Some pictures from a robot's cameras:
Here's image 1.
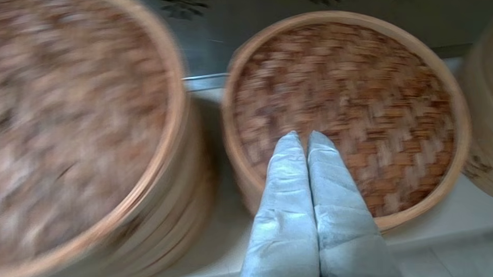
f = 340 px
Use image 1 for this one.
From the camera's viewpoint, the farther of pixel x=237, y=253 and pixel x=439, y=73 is pixel x=237, y=253.
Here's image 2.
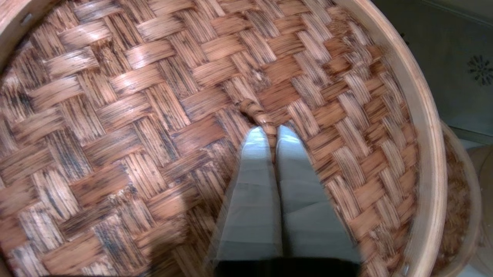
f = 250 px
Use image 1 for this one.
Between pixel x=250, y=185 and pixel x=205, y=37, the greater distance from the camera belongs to pixel x=205, y=37.
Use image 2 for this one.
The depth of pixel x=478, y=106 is 56 cm.
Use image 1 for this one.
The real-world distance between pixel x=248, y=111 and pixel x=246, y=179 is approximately 8 cm.
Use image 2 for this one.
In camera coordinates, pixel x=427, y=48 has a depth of 56 cm.
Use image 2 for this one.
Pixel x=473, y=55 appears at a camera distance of 58 cm.
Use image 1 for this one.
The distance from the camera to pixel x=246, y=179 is 35 cm.
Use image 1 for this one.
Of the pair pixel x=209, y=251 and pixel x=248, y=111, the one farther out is pixel x=209, y=251.
